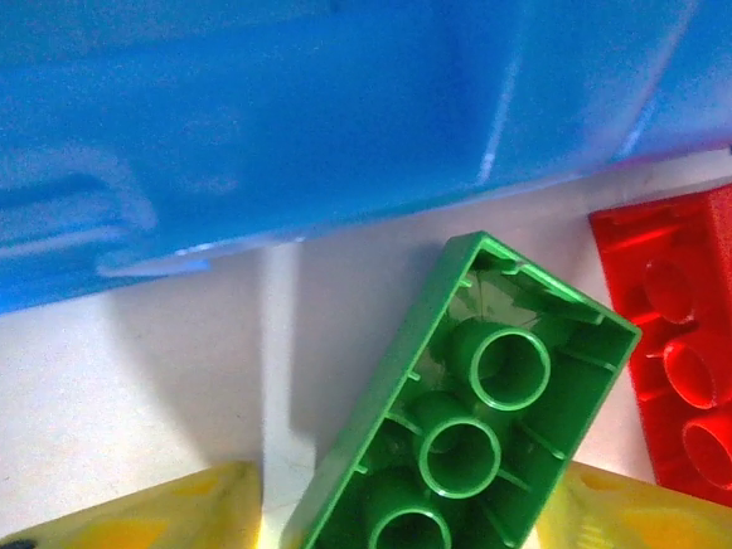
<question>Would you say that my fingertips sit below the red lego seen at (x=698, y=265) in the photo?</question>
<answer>yes</answer>
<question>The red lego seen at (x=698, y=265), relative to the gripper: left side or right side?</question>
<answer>right</answer>
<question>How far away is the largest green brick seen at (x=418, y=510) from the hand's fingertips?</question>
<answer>2.0 cm</answer>
